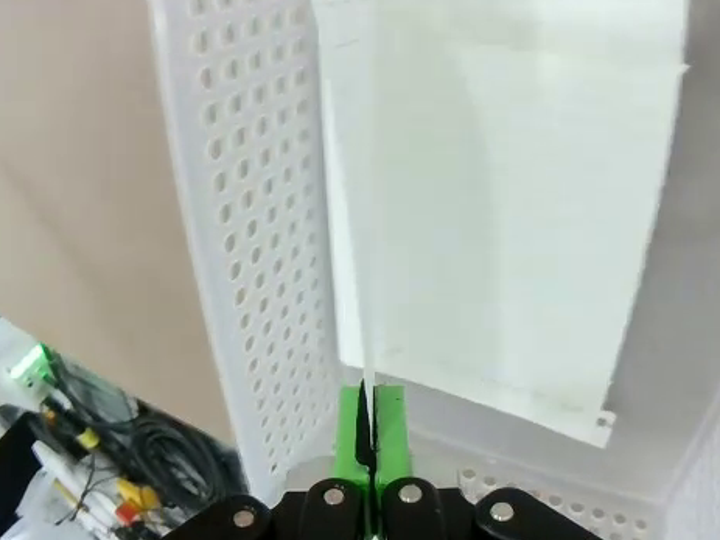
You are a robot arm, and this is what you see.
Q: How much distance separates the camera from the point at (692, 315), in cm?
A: 19.1
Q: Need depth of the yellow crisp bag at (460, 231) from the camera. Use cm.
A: can't see any yellow crisp bag
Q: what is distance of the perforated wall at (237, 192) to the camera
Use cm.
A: 19.8
